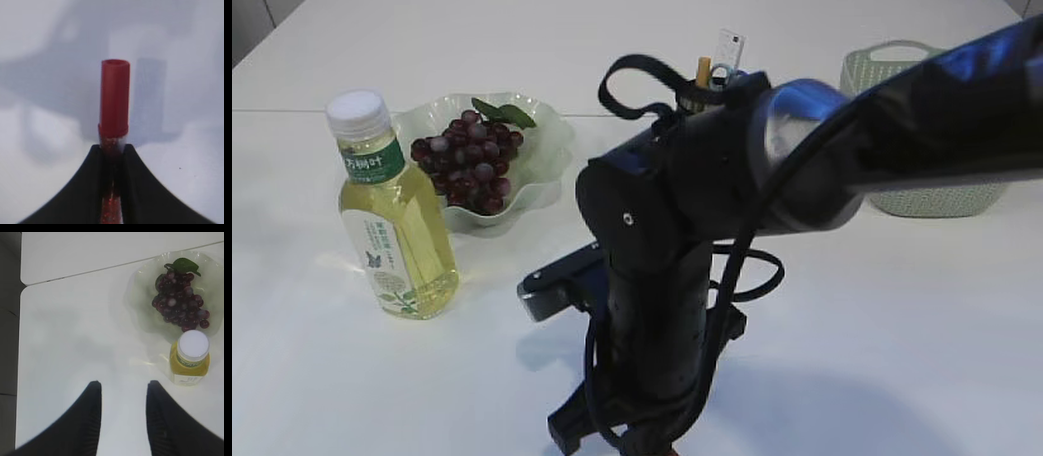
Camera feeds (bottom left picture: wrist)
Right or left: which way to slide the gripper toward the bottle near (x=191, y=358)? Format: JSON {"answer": "right"}
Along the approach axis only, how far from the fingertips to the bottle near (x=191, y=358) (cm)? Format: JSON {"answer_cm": 17.2}
